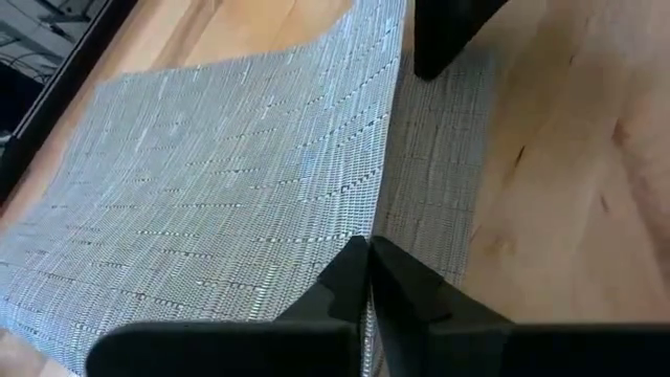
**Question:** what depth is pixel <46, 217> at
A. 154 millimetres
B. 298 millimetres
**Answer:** B.

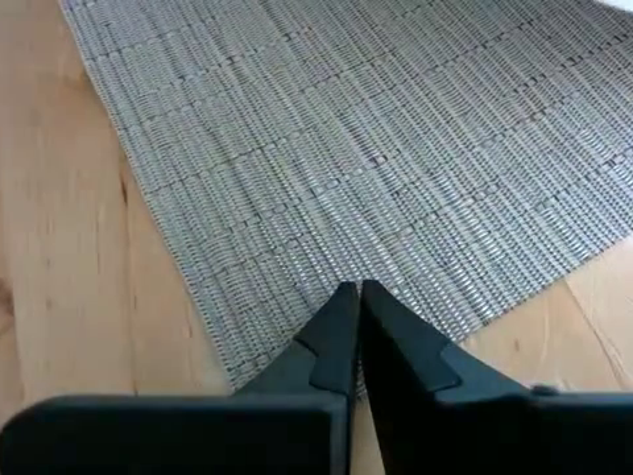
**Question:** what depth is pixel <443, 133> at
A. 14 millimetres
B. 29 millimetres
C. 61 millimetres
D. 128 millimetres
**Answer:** D.

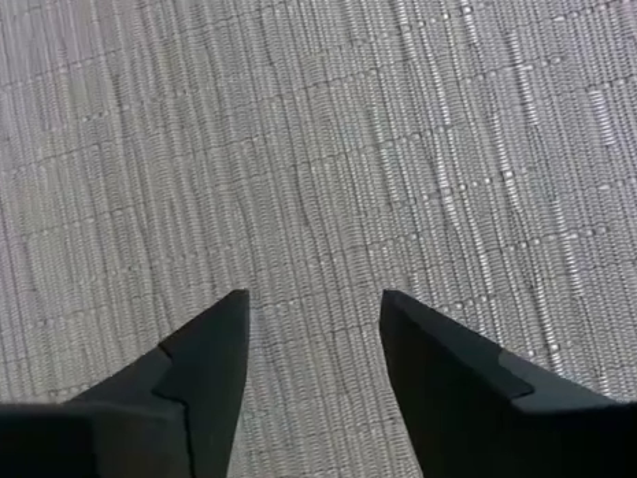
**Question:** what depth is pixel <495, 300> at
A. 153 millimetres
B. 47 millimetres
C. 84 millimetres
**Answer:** A.

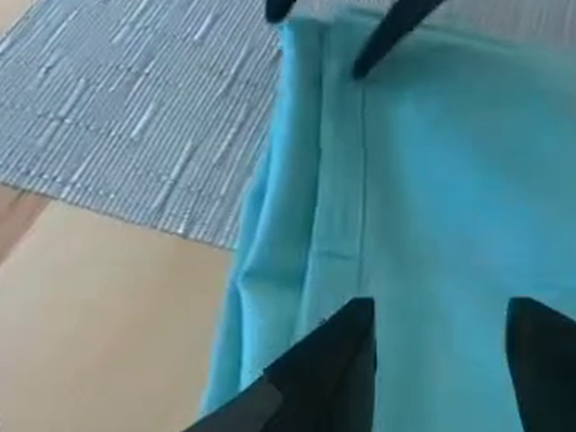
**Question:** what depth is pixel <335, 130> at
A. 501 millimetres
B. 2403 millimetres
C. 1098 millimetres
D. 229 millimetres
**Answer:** D.

